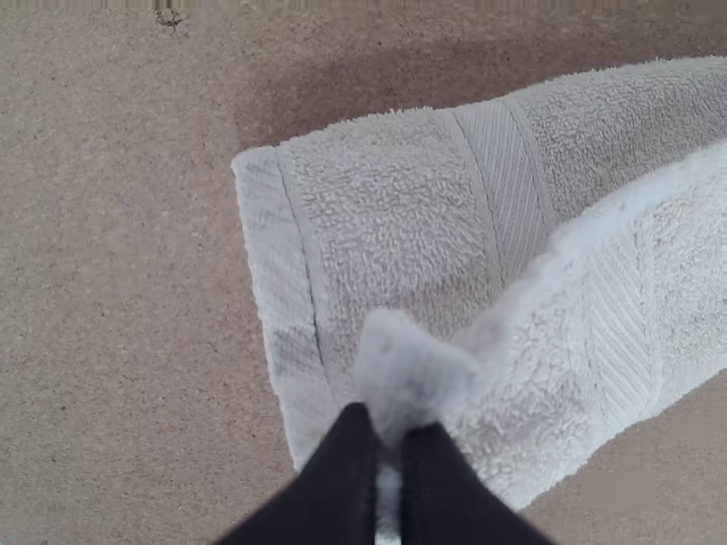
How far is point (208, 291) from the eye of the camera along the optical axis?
7.69 inches

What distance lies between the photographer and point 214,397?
19.9cm

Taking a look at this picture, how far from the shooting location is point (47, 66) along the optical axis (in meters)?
0.178

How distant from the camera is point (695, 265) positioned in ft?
0.471

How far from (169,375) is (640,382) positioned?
146 millimetres

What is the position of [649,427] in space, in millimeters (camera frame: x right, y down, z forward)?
(101, 57, 222)

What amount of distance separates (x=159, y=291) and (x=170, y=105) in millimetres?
61

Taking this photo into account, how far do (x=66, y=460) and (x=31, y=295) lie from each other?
62mm

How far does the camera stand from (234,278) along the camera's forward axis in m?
0.196

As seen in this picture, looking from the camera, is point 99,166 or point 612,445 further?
point 612,445

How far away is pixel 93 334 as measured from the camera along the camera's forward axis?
191 millimetres

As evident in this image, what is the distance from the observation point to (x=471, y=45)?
197 mm

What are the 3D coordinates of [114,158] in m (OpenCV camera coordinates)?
(-0.092, -0.042, 0.186)

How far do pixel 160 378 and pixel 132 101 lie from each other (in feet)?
0.307

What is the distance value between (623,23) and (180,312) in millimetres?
191

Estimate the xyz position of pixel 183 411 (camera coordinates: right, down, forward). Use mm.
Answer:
(-70, 43, 198)

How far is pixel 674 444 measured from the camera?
22.5cm

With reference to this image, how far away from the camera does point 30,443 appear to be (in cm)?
19.0

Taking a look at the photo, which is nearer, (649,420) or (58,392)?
(58,392)

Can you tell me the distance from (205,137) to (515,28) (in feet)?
0.366
